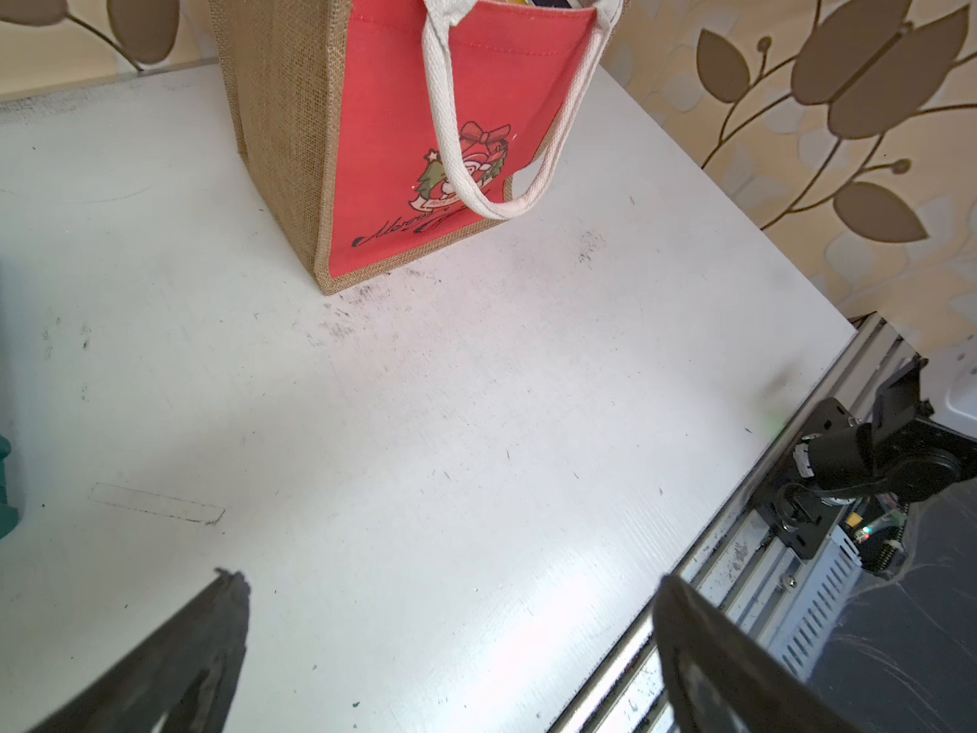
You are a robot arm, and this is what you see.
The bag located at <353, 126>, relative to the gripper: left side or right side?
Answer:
left
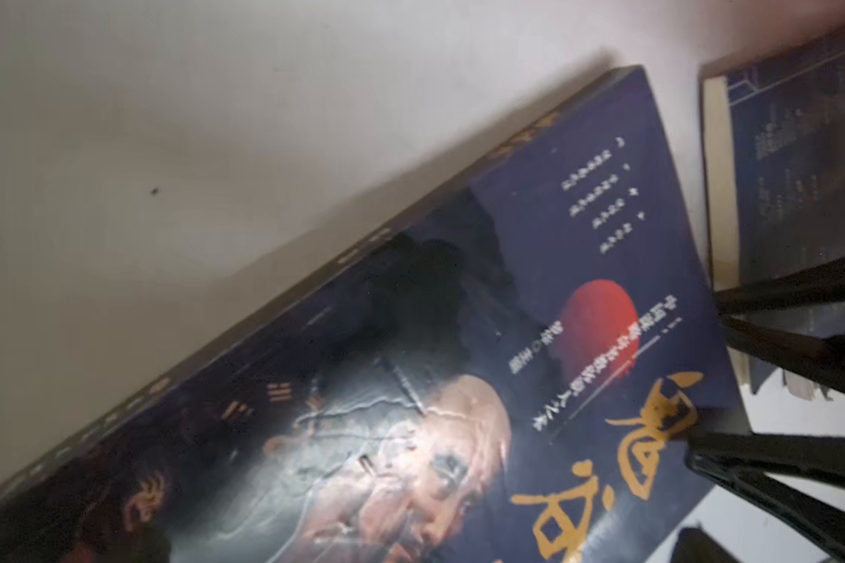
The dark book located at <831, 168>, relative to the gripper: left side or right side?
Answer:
right
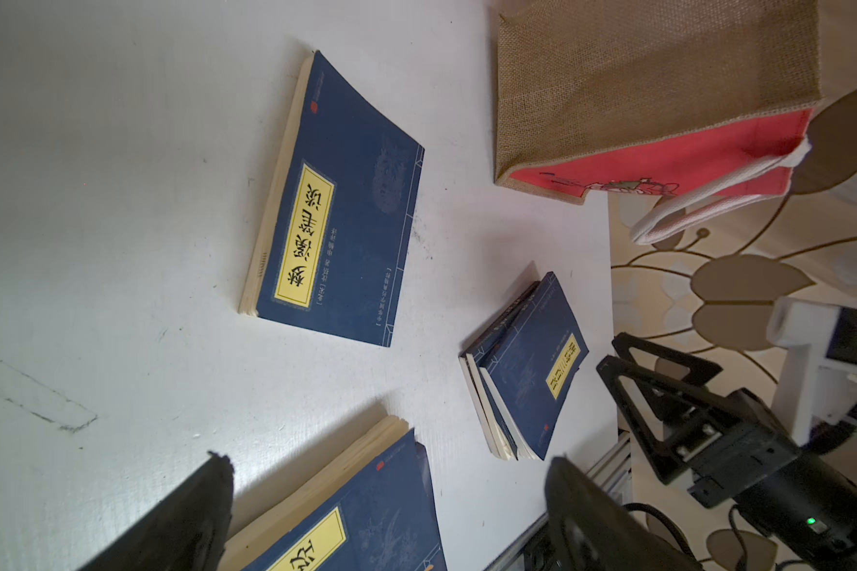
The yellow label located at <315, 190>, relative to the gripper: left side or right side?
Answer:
left
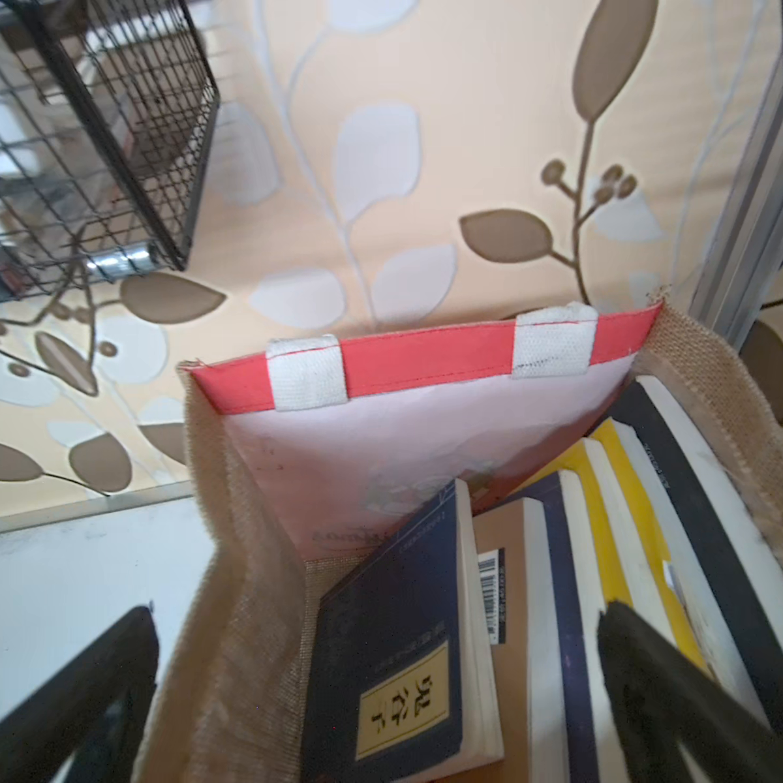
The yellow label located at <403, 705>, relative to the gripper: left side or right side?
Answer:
right
